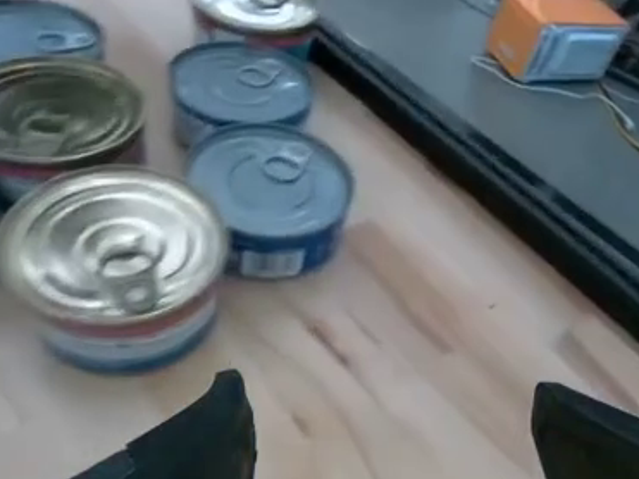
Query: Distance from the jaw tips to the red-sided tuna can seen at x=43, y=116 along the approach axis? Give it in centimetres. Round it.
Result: about 18cm
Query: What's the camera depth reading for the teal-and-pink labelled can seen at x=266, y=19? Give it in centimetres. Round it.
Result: about 36cm
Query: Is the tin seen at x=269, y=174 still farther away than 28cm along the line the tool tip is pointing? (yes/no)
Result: no
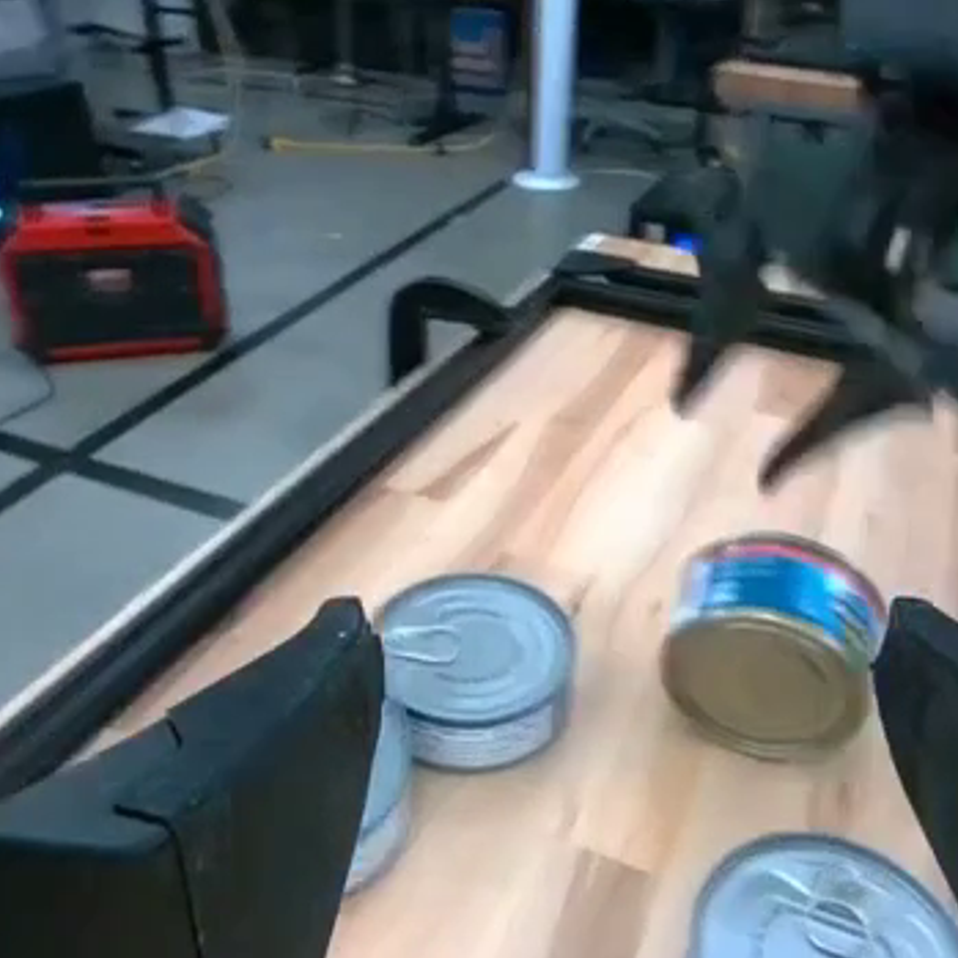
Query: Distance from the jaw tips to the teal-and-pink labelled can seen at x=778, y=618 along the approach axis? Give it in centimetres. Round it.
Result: about 19cm
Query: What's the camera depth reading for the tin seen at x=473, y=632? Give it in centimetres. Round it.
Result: about 38cm
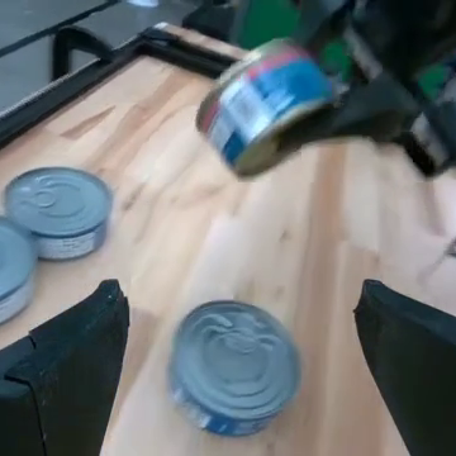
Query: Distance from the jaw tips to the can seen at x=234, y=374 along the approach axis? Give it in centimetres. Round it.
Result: about 12cm
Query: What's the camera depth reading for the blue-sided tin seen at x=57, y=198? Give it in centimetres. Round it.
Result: about 35cm
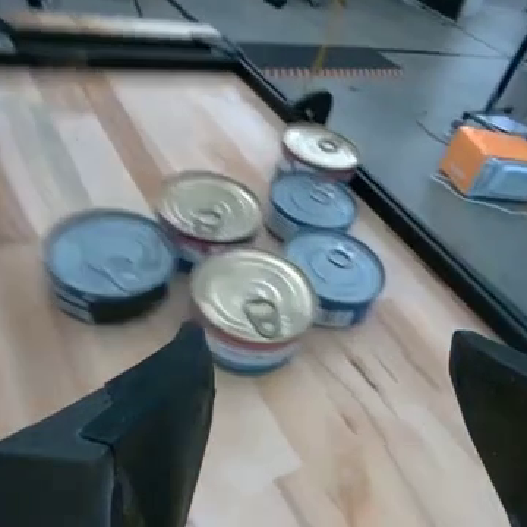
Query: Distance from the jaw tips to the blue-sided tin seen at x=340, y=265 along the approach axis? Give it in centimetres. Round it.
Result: about 26cm
